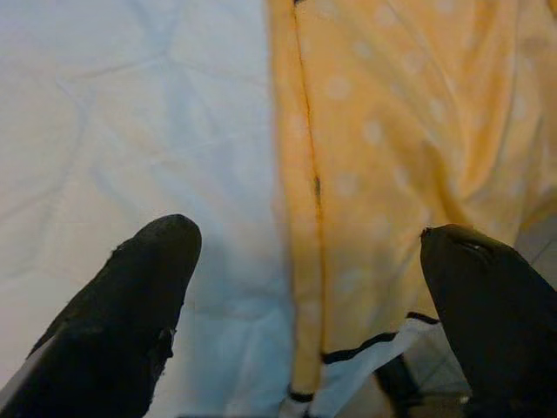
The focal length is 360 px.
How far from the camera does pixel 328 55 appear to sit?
0.17 metres

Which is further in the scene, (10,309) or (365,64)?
(365,64)

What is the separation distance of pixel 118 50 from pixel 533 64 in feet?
0.71

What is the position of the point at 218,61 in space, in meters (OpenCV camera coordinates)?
(-0.032, -0.074, 0.175)

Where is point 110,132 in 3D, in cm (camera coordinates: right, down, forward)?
(-7.7, -3.5, 15.9)

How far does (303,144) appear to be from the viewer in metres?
0.16

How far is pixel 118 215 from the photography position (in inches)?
5.92

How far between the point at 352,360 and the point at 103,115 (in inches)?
6.54

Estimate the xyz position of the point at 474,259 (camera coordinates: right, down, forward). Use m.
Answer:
(0.042, 0.010, 0.077)

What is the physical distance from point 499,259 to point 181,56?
0.533 ft

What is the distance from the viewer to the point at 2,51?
0.16 meters

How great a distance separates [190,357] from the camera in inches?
5.95

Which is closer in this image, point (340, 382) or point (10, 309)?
point (10, 309)

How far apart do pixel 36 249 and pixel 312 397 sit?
0.467ft

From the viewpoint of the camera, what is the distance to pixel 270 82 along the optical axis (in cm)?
17.4

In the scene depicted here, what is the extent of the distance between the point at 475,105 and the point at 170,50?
15.6 centimetres

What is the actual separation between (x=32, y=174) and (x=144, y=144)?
0.155 ft

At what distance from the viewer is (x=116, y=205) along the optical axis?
15.1 cm

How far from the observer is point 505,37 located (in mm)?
187

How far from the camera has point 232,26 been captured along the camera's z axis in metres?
0.18
